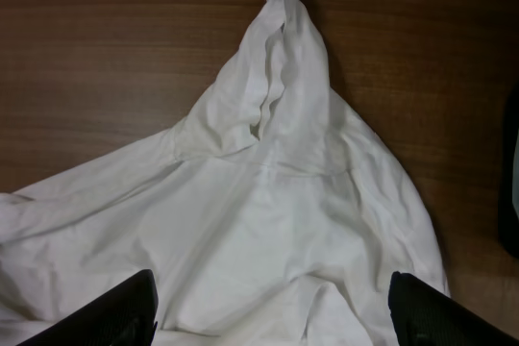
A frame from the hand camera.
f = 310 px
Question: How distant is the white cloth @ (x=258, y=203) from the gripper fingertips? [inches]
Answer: 7.3 in

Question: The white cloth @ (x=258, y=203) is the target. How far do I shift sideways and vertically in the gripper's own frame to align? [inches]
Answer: left: 0.8 in; down: 2.8 in

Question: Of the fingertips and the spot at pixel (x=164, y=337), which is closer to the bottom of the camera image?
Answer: the spot at pixel (x=164, y=337)

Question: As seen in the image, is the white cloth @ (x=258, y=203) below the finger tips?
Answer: no

